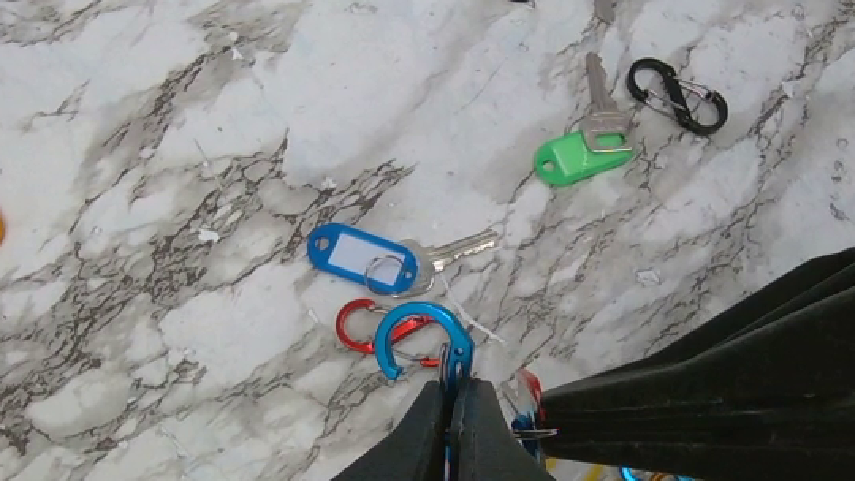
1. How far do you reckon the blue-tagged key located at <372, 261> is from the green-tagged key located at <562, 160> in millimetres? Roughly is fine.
97 millimetres
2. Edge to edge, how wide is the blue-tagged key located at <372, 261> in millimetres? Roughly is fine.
21 millimetres
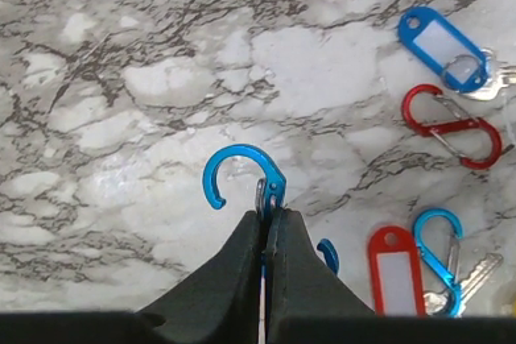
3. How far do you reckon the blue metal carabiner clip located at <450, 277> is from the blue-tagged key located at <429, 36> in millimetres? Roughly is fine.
110 millimetres
